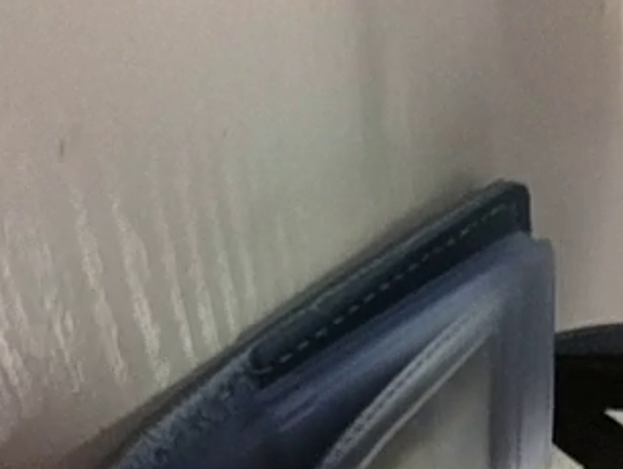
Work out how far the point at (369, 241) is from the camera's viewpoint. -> 9.5 cm
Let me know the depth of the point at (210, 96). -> 7.1 cm
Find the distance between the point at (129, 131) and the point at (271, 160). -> 1.9 cm
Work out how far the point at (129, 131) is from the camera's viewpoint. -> 6.5 cm
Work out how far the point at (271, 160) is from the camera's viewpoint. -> 7.9 cm
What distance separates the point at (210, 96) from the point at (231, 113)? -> 0.3 cm
